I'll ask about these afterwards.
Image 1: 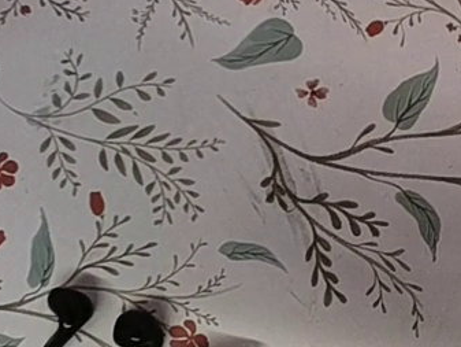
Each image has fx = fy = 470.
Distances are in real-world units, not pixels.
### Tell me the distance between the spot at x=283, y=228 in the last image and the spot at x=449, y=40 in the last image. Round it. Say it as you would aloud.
Ten centimetres.

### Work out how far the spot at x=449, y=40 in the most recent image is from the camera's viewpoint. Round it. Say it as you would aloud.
Seventeen centimetres.

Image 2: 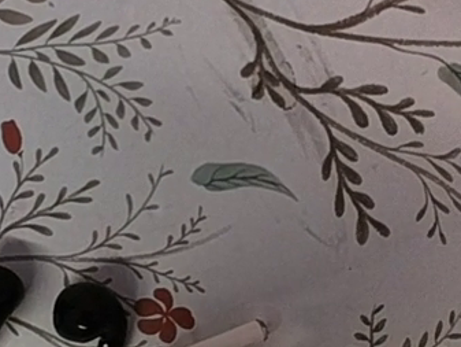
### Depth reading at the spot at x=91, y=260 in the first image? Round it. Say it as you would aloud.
Seventeen centimetres.

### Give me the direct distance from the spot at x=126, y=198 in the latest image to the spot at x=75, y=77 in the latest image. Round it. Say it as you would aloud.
Three centimetres.

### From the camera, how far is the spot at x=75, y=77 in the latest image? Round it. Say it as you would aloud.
Twelve centimetres.

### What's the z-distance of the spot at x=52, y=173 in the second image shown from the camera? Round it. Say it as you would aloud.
Twelve centimetres.

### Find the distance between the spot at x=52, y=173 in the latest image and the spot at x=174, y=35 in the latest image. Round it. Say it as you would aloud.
Five centimetres.

